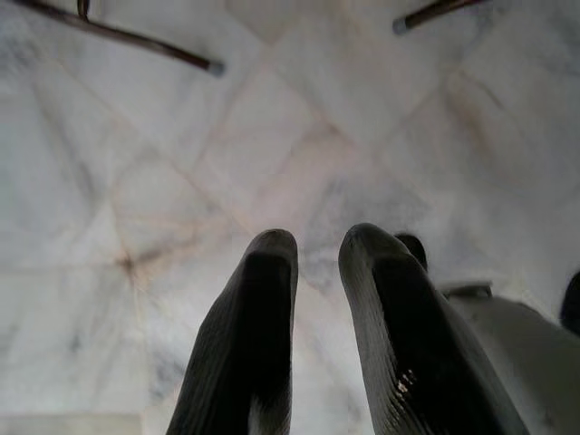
Operator: Camera-to-pale tiled floor near x=136, y=182 range?
Robot: ~72.7 cm
Operator: Along the viewing direction, how far away is pixel x=327, y=24?
Robot: ~64.3 cm
Operator: How much is the distance from the pale tiled floor near x=136, y=182 to pixel x=92, y=346?
Robot: ~35.7 cm
Operator: Let me check the distance from pixel x=177, y=281 to pixel x=77, y=204.
Robot: ~27.8 cm
Operator: How far is pixel x=63, y=354 from where the picture was taken?
Robot: ~77.7 cm
Operator: How far are pixel x=327, y=24 and pixel x=63, y=354 from each other?
Robot: ~85.1 cm
Operator: From this vantage point, how far off is pixel x=232, y=141?
Robot: ~68.4 cm
